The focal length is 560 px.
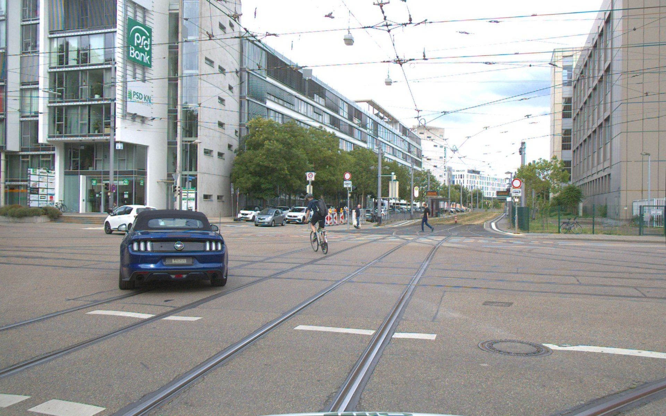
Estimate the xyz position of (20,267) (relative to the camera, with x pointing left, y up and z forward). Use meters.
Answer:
(7.66, -1.45, 13.51)

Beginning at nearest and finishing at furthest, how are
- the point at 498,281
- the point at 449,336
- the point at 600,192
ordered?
the point at 449,336, the point at 498,281, the point at 600,192

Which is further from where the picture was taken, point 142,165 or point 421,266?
point 142,165

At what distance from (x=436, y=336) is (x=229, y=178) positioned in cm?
5724

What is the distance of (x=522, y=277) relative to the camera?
12677 millimetres

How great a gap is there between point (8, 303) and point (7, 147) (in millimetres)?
55968

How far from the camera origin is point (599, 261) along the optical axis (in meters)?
16.9

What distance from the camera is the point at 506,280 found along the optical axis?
12.1 metres

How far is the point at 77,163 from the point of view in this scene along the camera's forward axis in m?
58.1

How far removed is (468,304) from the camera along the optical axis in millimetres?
8970

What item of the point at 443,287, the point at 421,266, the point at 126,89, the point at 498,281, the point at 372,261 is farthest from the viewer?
the point at 126,89

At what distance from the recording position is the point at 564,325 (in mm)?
7398

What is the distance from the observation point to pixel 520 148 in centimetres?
4512

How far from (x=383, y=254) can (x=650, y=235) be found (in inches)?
810

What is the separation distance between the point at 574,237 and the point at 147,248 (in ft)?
84.8

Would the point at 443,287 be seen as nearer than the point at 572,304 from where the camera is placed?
No

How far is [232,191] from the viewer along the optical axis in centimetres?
5594

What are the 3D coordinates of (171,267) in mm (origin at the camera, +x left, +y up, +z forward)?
(2700, -972, 9087)

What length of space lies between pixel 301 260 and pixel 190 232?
6.64m

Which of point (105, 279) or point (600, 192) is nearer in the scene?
point (105, 279)

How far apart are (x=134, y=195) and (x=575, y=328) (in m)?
51.9

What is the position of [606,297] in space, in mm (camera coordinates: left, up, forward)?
(-4660, -1546, 9741)

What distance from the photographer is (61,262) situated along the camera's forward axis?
14.9 metres
